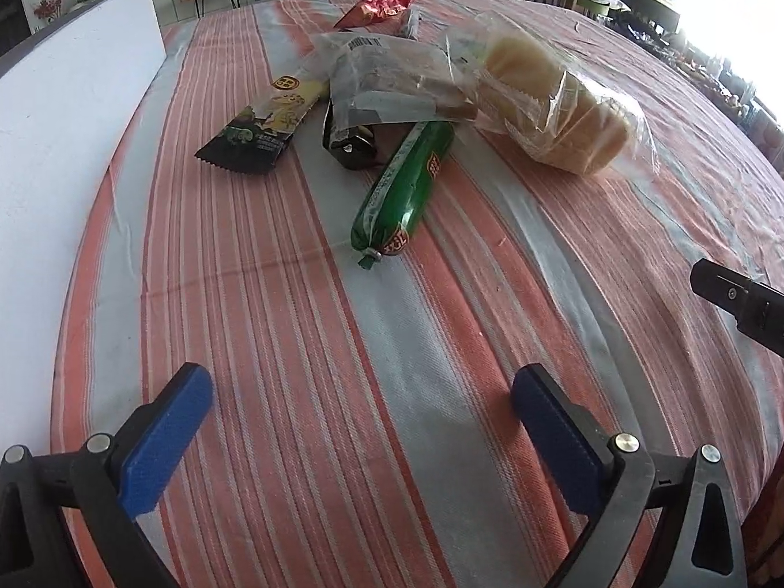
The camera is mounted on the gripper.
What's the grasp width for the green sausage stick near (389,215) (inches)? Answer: About 0.9 inches
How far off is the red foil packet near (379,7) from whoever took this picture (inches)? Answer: About 12.7 inches
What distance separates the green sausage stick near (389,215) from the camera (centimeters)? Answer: About 14.1 centimeters
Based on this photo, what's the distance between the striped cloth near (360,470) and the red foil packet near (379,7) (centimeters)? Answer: About 42.0 centimeters
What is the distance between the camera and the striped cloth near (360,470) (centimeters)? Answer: About 9.9 centimeters
